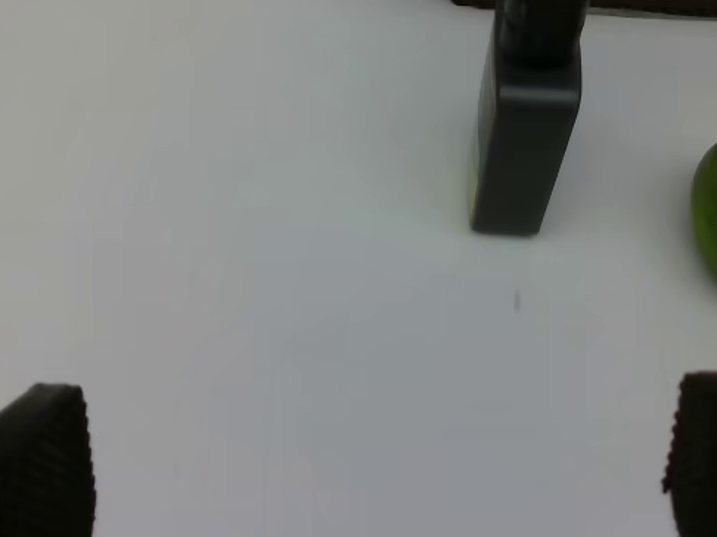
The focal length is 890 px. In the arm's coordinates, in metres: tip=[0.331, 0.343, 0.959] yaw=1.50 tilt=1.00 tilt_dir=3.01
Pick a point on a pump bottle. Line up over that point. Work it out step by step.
Pump bottle: pixel (525, 132)
Spot straight below the gripper: below the image
Gap right in the image ≈ 0.081 m
Gap up in the image ≈ 0.176 m
Image right, in the arm's axes = (cos(yaw), sin(yaw)) = (cos(1.50), sin(1.50)) = (0.071, 0.997)
Image up, in the arm's axes = (-sin(yaw), cos(yaw)) = (-0.997, 0.071)
Move = gap right × image right + gap up × image up = 0.081 × (0.071, 0.997) + 0.176 × (-0.997, 0.071) = (-0.170, 0.093) m
New position = tip + move = (0.331, 0.343) + (-0.170, 0.093) = (0.161, 0.436) m
Distance to move = √((-0.170)² + 0.093²) = 0.194 m
Already lined up (within 0.02 m)? 0.194 ≥ 0.02, so no
